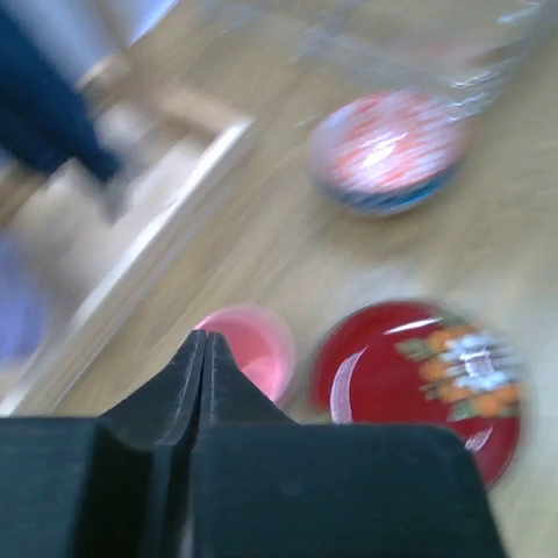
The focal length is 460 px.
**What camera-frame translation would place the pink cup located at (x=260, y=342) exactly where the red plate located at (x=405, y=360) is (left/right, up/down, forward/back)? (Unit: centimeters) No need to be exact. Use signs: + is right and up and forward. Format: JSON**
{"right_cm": 12, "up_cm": -2, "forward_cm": 4}

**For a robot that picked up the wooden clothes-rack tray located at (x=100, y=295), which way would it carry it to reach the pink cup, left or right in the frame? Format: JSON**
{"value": "right"}

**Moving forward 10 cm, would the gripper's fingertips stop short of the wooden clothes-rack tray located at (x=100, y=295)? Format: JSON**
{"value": true}

